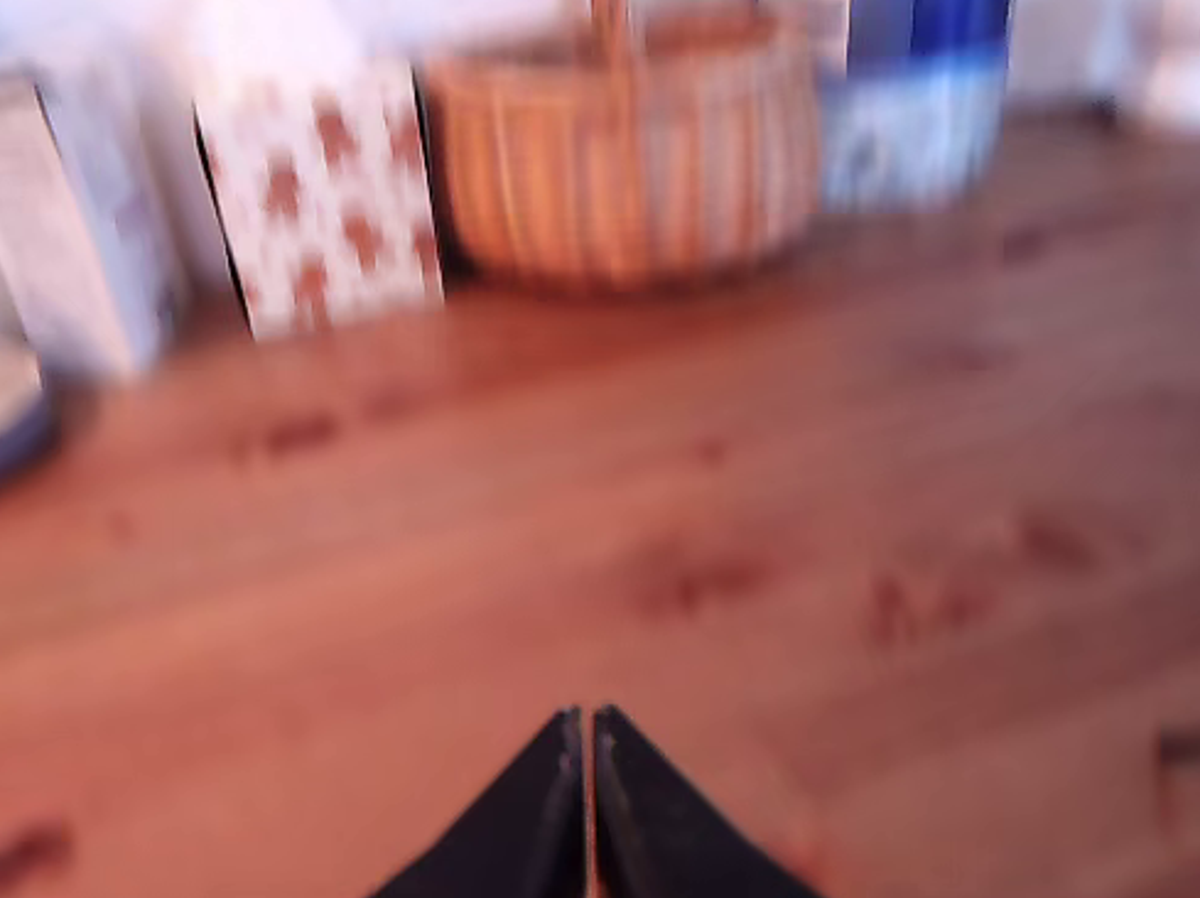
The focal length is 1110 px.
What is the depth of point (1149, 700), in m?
0.338
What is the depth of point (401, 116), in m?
0.595
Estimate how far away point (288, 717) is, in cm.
37.2
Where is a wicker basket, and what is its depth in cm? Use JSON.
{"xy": [607, 158], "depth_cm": 57.1}
